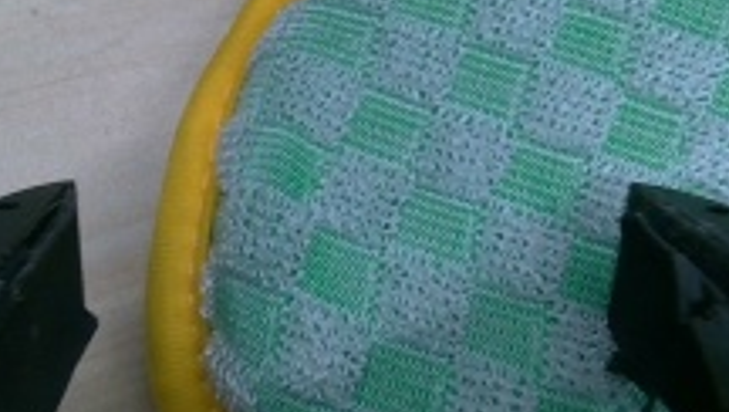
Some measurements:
**Question:** Give a pixel on the checked pot holder, and its distance along the optical axis in cm.
**Answer:** [555, 254], 11.3 cm

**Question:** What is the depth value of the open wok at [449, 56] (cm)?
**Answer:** I don't see an open wok.

